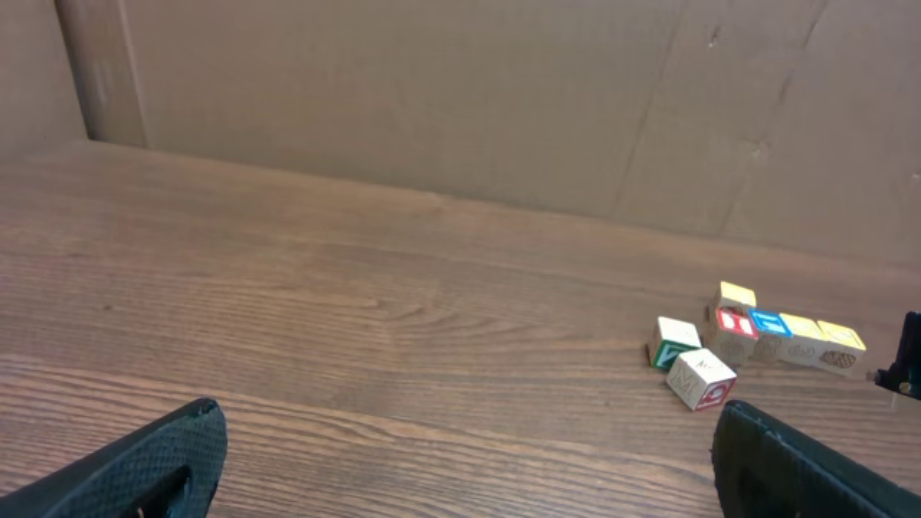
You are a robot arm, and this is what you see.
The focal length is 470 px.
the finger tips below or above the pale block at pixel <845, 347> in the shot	below
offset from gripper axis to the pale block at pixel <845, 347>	32 centimetres to the right, 16 centimetres down
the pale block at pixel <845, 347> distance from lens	39 centimetres
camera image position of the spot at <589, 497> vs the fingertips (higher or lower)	lower
